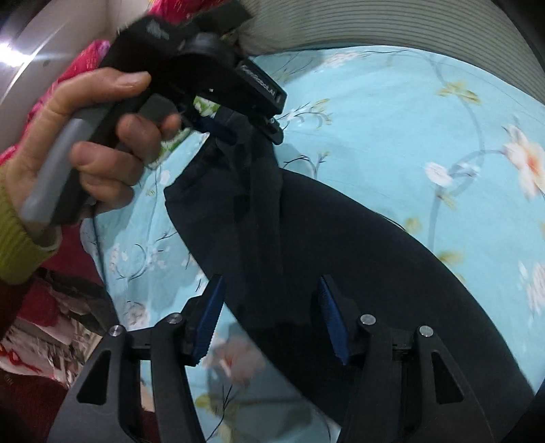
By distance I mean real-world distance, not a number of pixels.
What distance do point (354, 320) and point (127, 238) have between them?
0.39 metres

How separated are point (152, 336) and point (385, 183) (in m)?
0.26

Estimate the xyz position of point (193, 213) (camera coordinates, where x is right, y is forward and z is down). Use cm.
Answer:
(-10.7, 27.9, -1.7)

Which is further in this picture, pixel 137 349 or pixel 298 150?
pixel 298 150

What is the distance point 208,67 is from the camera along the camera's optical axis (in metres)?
0.10

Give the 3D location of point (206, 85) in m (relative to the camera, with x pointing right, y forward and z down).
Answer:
(-0.046, 0.122, -0.102)

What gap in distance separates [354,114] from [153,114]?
289 millimetres

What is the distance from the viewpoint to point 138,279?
0.897 feet

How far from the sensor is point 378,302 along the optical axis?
0.14 meters

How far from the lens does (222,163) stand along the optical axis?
28.5 cm

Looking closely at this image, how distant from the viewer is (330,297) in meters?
0.10

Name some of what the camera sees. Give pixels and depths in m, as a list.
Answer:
- pants (340, 255): 0.175 m

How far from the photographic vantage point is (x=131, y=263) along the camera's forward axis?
0.971ft

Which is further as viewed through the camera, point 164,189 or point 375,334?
point 164,189

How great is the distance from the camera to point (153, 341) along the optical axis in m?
0.06

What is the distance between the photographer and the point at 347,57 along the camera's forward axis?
0.32m

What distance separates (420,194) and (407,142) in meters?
0.08
